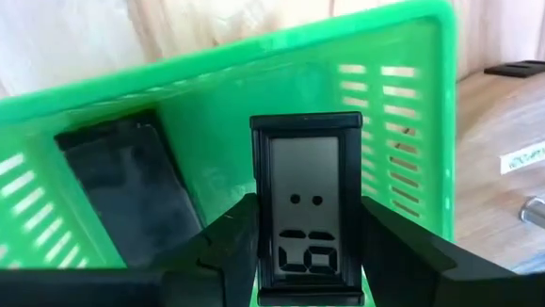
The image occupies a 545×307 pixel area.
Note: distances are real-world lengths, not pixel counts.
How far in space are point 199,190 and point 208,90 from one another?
44 millimetres

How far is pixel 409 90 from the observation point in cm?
10.1

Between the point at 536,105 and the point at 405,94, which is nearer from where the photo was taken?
the point at 405,94

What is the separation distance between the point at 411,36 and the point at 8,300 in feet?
0.339

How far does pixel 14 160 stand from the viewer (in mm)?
106

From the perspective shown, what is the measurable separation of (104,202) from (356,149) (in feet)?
0.311

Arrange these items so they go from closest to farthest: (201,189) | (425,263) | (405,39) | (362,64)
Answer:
(425,263), (405,39), (362,64), (201,189)

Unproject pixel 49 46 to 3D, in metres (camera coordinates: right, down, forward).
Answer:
(-0.079, -0.038, 0.110)

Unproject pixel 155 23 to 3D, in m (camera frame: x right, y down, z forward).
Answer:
(-0.044, -0.049, 0.116)

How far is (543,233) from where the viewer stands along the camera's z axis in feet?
0.502

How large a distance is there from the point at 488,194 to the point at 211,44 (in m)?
0.146

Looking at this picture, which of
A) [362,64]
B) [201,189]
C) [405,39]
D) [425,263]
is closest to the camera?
[425,263]

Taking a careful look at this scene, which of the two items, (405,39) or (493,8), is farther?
(493,8)

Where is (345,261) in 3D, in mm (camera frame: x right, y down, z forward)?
(24, 35, 98)

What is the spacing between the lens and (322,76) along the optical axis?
13.6 centimetres

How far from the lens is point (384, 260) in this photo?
8.0 cm

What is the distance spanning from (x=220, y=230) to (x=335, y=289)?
4.7cm

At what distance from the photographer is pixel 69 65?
4.45 inches

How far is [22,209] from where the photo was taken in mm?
105

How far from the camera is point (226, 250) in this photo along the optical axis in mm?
67

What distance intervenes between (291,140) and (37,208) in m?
0.095

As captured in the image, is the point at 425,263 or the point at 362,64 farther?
the point at 362,64

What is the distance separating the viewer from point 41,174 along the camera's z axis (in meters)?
0.115
